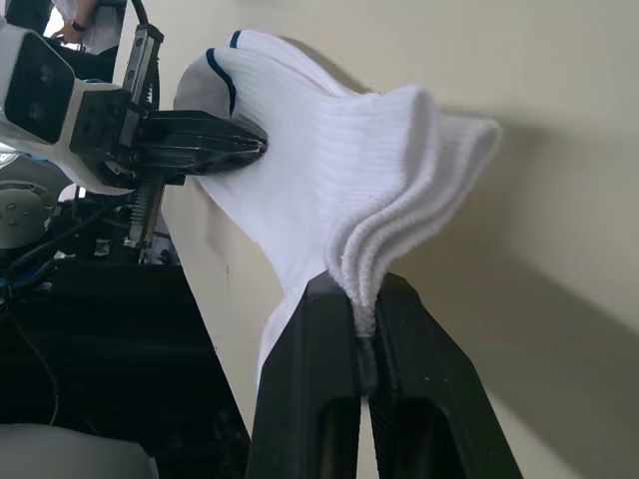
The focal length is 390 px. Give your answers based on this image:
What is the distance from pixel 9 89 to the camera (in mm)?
167

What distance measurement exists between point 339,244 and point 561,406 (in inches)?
2.50

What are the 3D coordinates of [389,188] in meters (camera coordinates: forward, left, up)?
(0.082, -0.014, 0.010)

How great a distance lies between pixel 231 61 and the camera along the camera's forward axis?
0.198 metres

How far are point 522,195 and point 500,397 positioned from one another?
50 millimetres

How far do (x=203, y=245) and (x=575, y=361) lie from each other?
0.226 metres

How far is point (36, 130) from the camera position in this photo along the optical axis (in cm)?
18.2

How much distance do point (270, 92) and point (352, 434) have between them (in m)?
0.157

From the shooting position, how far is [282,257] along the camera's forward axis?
0.554 ft

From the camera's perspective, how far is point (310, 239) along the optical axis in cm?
15.0

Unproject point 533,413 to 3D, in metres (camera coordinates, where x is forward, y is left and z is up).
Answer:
(0.091, -0.050, -0.042)

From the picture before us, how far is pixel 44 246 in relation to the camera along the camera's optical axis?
0.325 meters

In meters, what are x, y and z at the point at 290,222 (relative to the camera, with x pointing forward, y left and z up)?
(0.168, 0.013, 0.007)

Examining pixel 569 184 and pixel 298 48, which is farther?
pixel 298 48

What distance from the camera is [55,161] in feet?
0.674

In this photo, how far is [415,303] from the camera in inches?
2.85

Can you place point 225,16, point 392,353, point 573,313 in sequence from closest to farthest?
point 392,353 → point 573,313 → point 225,16

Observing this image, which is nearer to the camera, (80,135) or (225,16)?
(80,135)

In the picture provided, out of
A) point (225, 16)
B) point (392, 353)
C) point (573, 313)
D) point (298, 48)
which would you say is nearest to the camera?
point (392, 353)

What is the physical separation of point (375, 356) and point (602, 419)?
54mm

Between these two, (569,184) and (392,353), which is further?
(569,184)

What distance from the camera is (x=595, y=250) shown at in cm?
8.4

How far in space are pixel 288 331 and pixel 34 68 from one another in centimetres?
19.1
